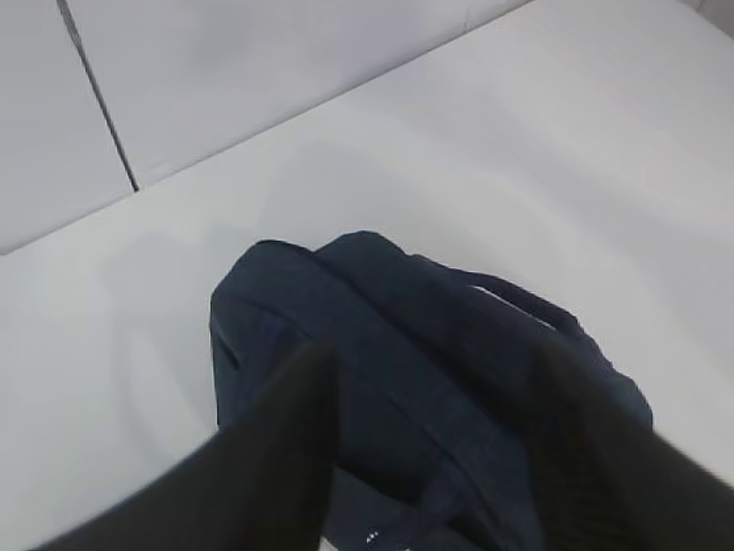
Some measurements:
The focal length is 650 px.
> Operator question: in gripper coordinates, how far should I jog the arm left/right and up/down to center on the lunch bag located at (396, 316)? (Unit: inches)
left: 0.6 in, down: 3.5 in
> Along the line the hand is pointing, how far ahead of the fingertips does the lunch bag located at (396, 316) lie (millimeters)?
around 176 mm
